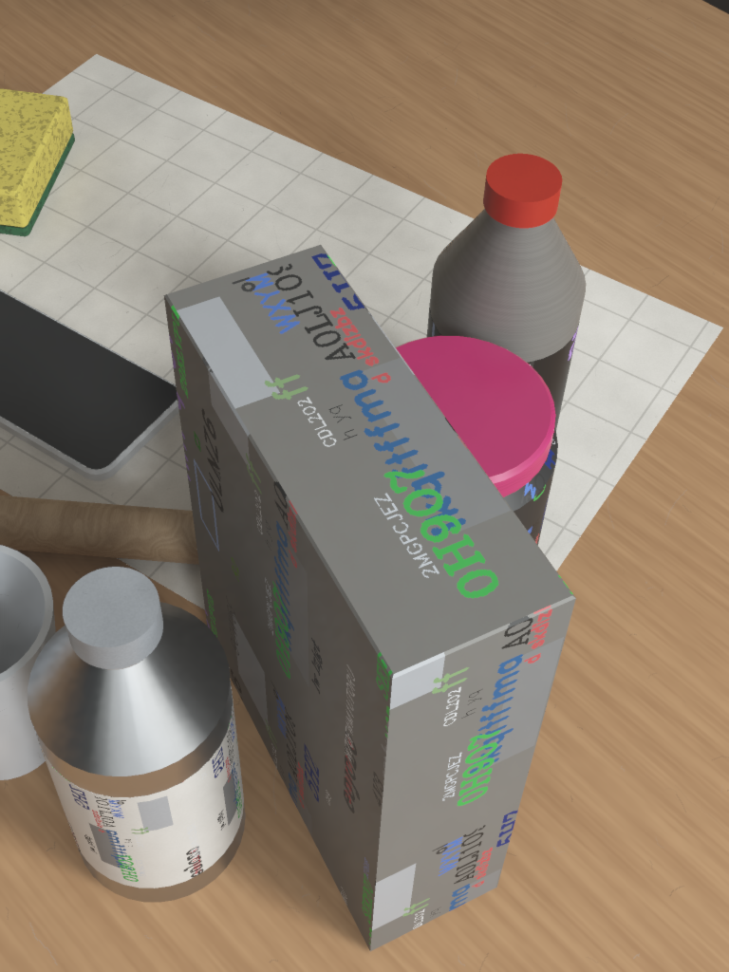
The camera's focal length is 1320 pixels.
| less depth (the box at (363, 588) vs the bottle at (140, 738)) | the box |
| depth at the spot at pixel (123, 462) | 64.7 centimetres |
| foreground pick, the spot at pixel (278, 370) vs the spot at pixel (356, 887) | the spot at pixel (278, 370) |
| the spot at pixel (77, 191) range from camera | 77.8 centimetres |
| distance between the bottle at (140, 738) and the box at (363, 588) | 11.3 centimetres |
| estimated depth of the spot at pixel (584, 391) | 68.8 centimetres |
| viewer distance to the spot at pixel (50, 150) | 76.6 centimetres |
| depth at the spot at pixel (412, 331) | 71.2 centimetres |
